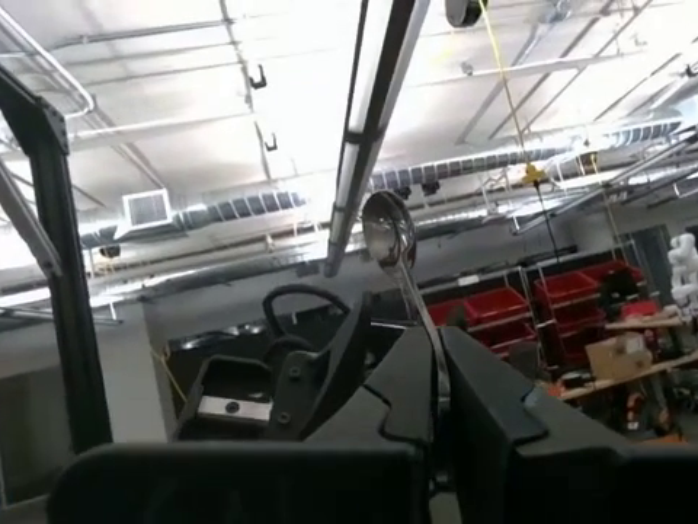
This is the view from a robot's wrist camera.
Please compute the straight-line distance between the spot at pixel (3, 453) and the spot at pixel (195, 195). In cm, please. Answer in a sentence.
The spot at pixel (3, 453) and the spot at pixel (195, 195) sit about 297.0 centimeters from each other.
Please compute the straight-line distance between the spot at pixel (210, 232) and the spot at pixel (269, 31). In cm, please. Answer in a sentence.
The spot at pixel (210, 232) and the spot at pixel (269, 31) sit about 236.2 centimeters from each other.
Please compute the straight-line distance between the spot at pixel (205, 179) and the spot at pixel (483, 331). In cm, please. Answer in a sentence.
The spot at pixel (205, 179) and the spot at pixel (483, 331) sit about 290.9 centimeters from each other.
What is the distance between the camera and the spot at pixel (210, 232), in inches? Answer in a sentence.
The camera is separated from the spot at pixel (210, 232) by 181.0 inches.
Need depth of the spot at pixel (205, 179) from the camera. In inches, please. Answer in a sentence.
From the viewpoint of this photo, the spot at pixel (205, 179) is 159.4 inches away.
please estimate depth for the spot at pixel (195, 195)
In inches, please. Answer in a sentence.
The estimated depth of the spot at pixel (195, 195) from the camera is 161.1 inches.
